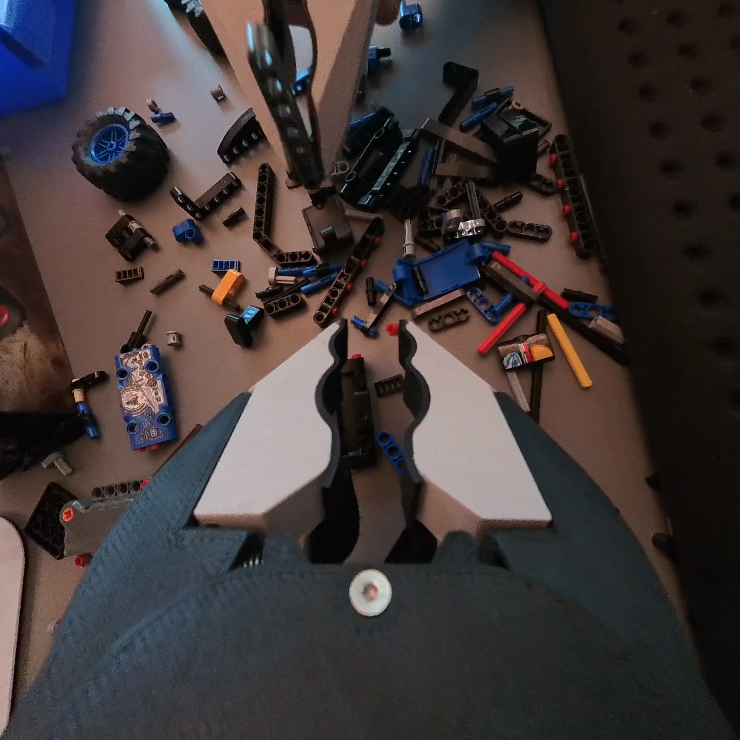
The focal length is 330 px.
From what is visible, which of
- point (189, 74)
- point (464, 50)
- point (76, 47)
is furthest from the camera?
point (76, 47)

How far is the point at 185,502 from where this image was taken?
0.07 metres

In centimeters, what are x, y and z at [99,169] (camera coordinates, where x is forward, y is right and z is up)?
(21.2, -17.3, 12.9)

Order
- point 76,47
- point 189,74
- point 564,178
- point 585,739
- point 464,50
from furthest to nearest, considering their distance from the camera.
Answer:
point 76,47
point 189,74
point 464,50
point 564,178
point 585,739

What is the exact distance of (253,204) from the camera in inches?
8.57

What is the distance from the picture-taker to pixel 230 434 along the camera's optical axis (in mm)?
81

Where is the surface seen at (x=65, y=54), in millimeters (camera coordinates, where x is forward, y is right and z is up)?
(261, -243, 252)

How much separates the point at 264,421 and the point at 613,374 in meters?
0.17

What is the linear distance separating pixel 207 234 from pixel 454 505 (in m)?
0.23

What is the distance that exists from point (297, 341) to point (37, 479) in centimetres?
18.6

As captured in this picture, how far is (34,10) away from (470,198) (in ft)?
1.10

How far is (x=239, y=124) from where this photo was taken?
0.702 feet

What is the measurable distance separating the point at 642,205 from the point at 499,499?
0.546ft

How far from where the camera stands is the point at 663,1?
0.17 m

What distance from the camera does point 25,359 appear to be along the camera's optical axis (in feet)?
0.64

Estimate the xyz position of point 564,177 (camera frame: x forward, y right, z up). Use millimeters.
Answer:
(175, 104, 103)

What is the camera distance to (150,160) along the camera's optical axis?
0.720 ft

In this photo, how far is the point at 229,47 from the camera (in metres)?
0.12

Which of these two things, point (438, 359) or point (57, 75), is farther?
point (57, 75)

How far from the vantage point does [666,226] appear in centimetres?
14.7

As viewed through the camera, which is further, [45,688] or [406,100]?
[406,100]

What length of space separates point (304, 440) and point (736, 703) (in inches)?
7.32

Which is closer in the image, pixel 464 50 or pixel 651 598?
pixel 651 598
